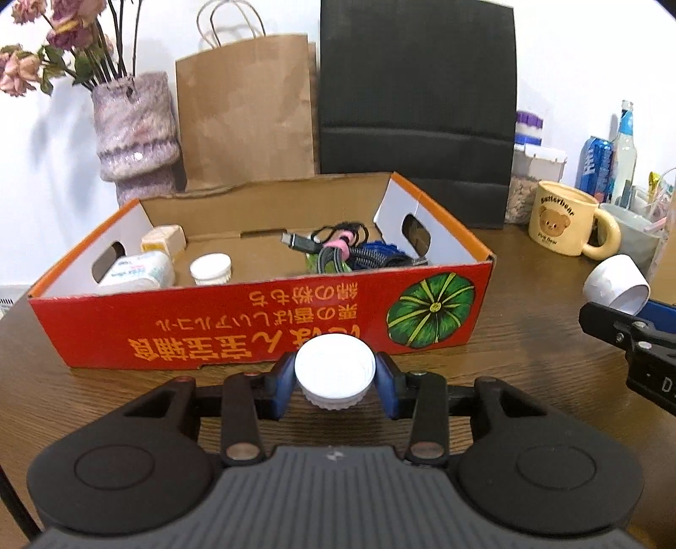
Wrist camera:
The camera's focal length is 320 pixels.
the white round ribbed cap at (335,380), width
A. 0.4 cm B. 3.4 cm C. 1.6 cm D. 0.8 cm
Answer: B. 3.4 cm
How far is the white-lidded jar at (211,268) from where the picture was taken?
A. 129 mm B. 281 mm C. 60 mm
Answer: B. 281 mm
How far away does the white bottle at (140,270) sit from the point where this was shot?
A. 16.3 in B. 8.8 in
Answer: B. 8.8 in
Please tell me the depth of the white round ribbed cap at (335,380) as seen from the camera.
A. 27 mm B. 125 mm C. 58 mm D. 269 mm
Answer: B. 125 mm
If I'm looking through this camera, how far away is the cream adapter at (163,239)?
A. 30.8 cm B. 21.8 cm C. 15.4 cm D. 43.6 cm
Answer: A. 30.8 cm
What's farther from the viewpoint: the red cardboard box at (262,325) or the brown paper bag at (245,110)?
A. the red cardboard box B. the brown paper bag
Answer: B. the brown paper bag
